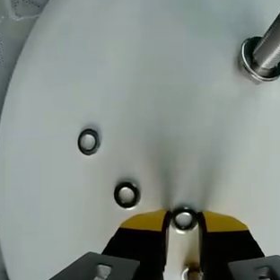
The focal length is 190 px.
Q: Estimate the distance between the camera and pixel x=116, y=163.
A: About 0.13 m
Q: Is the small washer at pixel x=185, y=219 more than 0.25 m from where the picture was taken?
A: No
Q: What is the distance between the small washer at pixel x=185, y=219 and pixel x=204, y=89, measured point to point?
A: About 0.09 m
